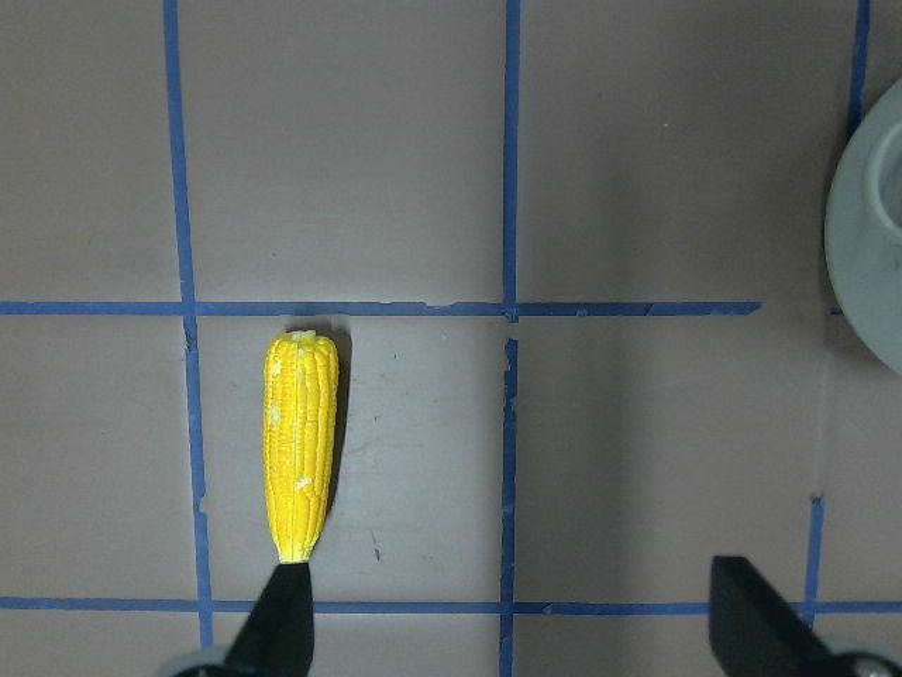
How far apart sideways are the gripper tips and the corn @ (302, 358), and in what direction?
It's 11.8 centimeters left.
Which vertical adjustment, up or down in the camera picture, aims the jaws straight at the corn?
It's up.
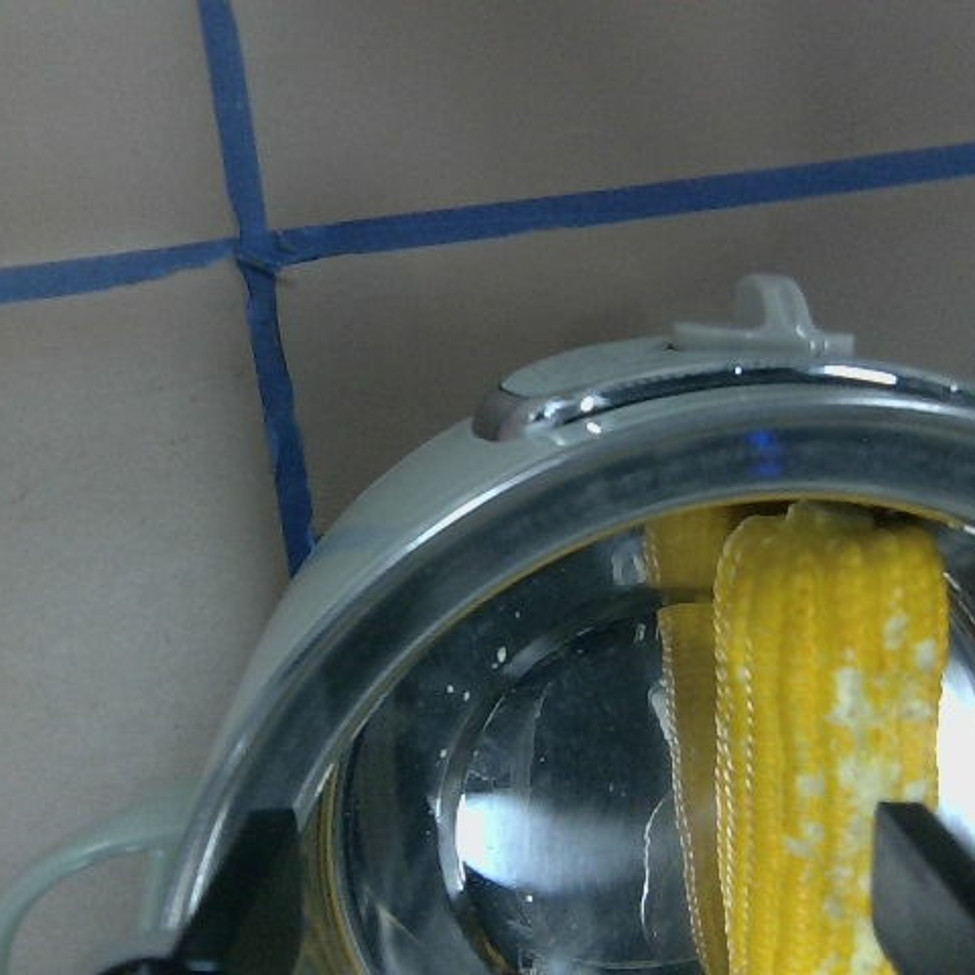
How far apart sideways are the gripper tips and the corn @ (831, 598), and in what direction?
It's 5.5 centimeters right.
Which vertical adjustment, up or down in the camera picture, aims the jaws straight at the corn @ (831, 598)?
It's up.
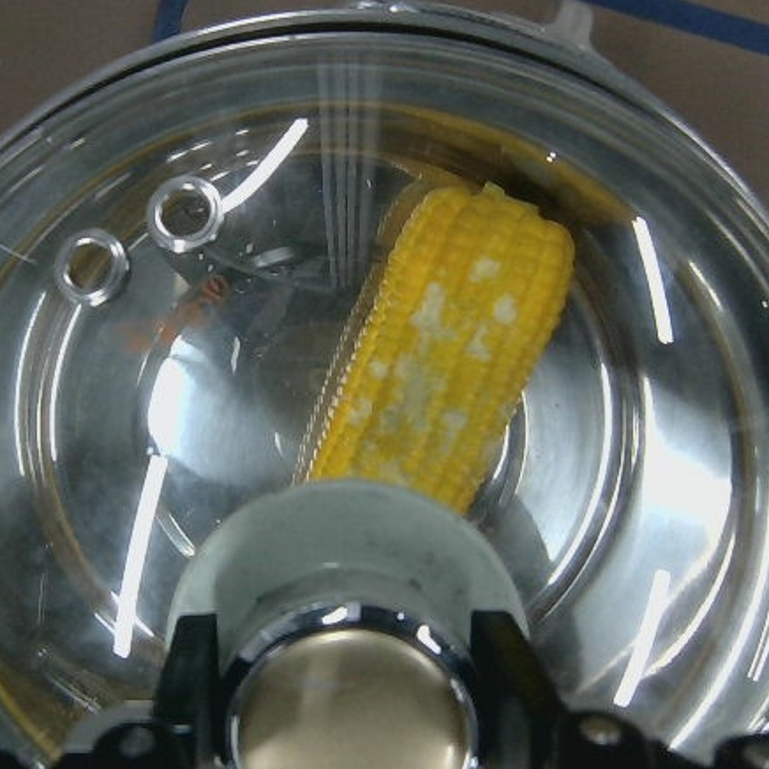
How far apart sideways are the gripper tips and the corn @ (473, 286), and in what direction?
It's 3.8 centimeters right.
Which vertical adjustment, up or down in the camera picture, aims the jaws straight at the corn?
It's up.
